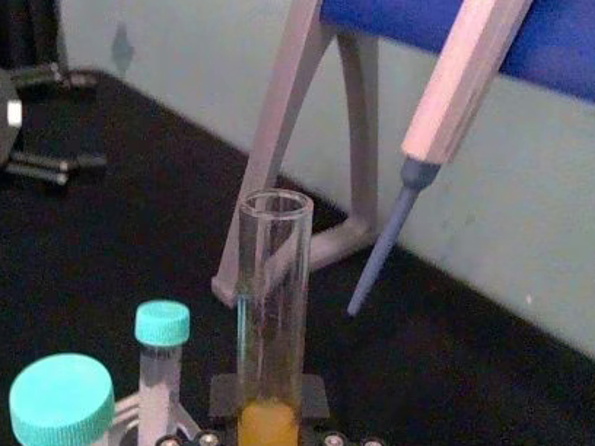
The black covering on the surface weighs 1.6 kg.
[request] How far back from the lens is point (187,42), in millimeters?
[reply] 677 mm
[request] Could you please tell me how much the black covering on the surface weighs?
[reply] The black covering weighs 1.6 kg.
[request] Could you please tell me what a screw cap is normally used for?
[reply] Sealing a container
[request] Could you estimate how far point (111,76) is from the camera, in millimeters?
[reply] 833 mm
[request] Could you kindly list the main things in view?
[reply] Clear tube, two teal-capped containers, pipette-like tool, pale frame, blue panel
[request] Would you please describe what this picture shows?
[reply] A clear tube with something orange-yellow at its bottom stands near two teal-capped containers, with a pale, pipette-like tool hanging to the right over a black surface.
[request] The wide teal-capped tube at (61,404) or point (444,104): which one is farther away from the camera?
[reply] Point (444,104)
